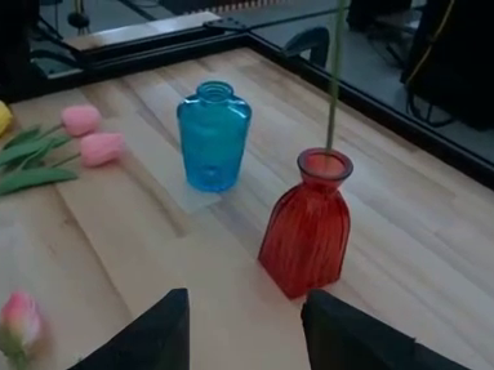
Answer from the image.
In 'the pink bud near column 99, row 146 is ___ the camera than the red vase near column 308, row 226', which phrase, farther from or closer to, would make the sentence right? -> farther from
If the pink bud near column 99, row 146 started tipping sideways toward the red vase near column 308, row 226, which side of the pink bud near column 99, row 146, left or right as the camera sees it, would need a brace? -> right
Rotate this image 180 degrees: would the red vase near column 308, row 226 then appear lower than the pink bud near column 99, row 146? -> no
Should the photographer's focus distance for the pink bud near column 99, row 146 be set farther or nearer compared with that for the red vase near column 308, row 226? -> farther
After rotating this photo by 180 degrees, is the red vase near column 308, row 226 to the right or left of the pink bud near column 99, row 146? -> left
